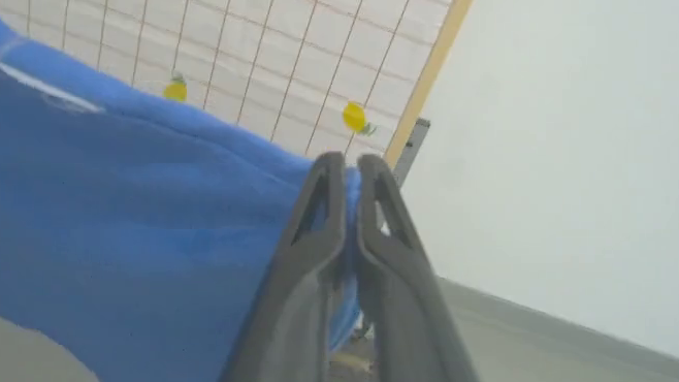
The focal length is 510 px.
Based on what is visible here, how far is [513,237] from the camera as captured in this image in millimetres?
786

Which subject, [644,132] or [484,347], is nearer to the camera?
[644,132]

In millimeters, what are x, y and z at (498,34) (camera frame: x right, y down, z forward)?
(203, -198, 627)

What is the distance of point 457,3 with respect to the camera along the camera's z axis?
47.1 cm

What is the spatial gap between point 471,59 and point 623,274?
16.49 inches

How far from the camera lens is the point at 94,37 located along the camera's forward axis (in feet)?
1.754

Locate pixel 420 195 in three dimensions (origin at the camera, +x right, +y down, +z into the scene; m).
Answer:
(0.121, 0.006, 0.769)

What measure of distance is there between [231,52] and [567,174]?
492 mm

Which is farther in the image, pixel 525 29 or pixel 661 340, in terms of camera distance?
pixel 661 340

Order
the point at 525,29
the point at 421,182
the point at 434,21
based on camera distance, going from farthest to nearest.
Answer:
the point at 421,182 > the point at 525,29 > the point at 434,21

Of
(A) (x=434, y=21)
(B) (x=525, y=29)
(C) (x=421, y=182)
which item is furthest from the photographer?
(C) (x=421, y=182)

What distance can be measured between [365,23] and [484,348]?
0.616 metres

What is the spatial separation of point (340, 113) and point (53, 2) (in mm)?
336

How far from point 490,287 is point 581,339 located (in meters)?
0.182

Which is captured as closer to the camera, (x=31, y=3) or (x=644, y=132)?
(x=31, y=3)

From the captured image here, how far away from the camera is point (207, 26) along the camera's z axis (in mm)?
512

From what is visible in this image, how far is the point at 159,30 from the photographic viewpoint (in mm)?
521

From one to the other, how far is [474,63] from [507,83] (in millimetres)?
52

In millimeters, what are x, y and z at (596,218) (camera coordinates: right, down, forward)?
(372, 39, 750)

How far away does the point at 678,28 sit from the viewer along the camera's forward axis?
0.596 meters

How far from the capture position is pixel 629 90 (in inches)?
25.40

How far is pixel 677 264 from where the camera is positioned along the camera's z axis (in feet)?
2.537

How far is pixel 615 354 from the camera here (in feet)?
2.897
